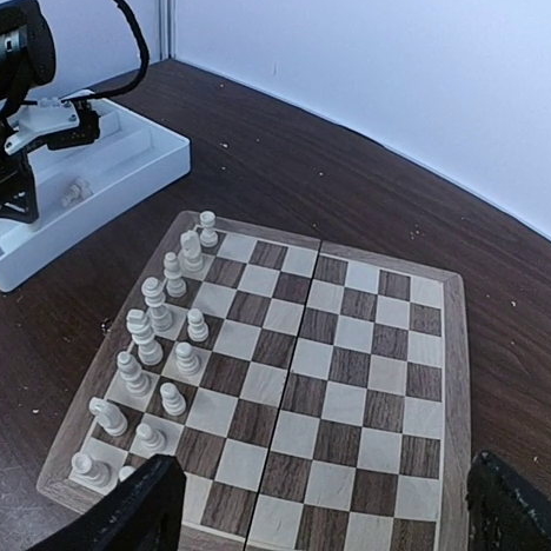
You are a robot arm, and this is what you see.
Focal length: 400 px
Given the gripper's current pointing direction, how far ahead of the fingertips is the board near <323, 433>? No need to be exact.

12 cm

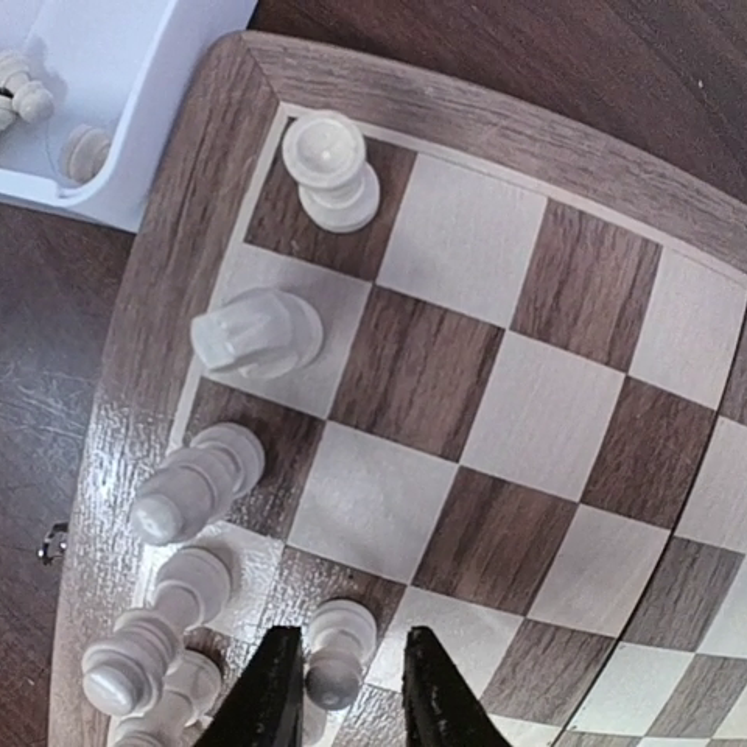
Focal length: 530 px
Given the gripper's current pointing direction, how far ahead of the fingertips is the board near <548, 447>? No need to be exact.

3 cm

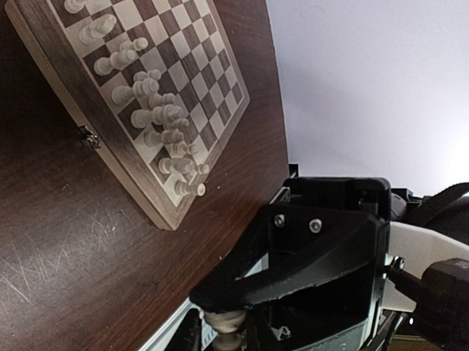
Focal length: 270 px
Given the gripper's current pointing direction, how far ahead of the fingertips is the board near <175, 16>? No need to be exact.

27 cm

